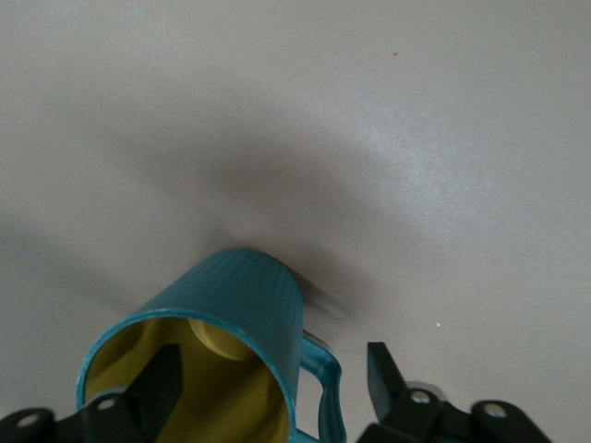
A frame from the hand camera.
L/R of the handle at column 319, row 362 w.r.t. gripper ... right
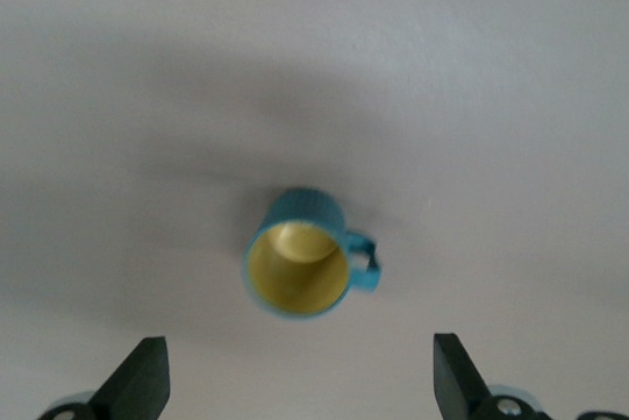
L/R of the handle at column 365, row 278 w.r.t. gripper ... right
